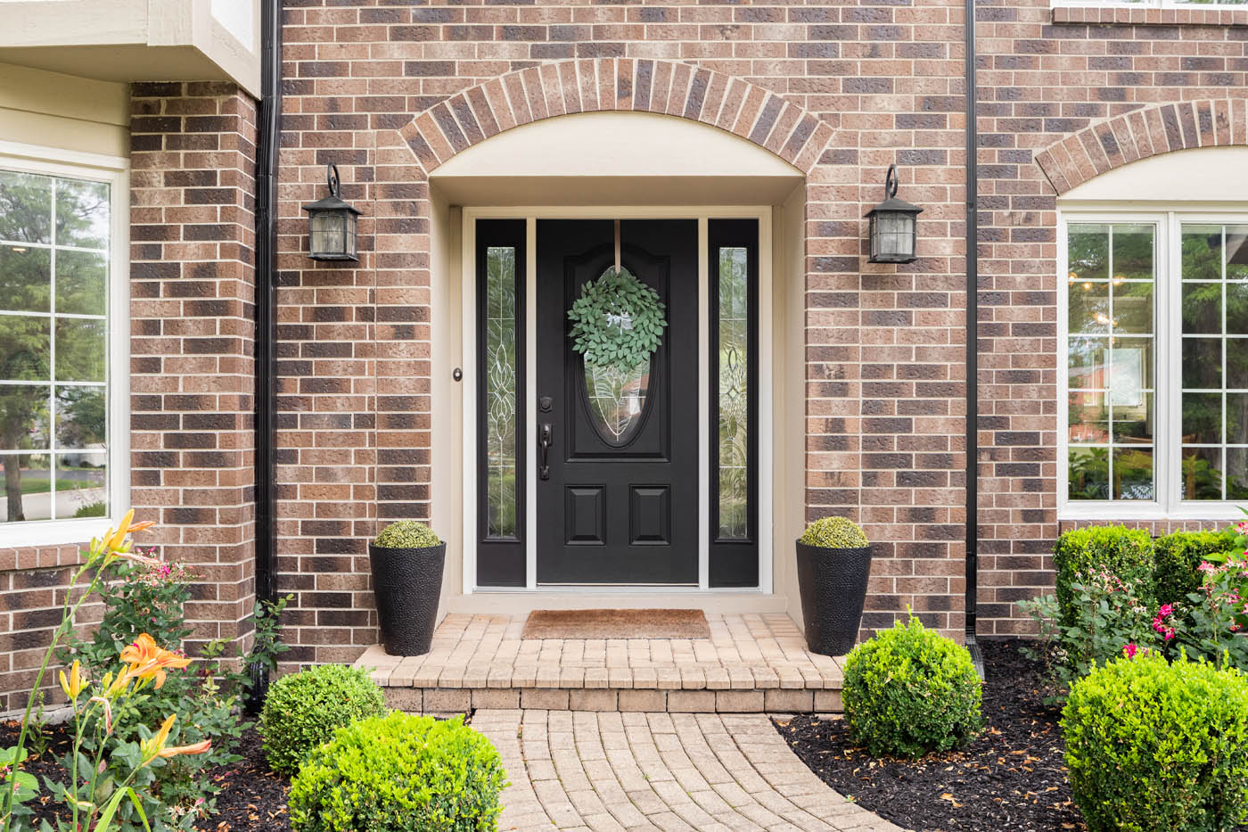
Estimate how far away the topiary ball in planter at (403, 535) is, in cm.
419.1
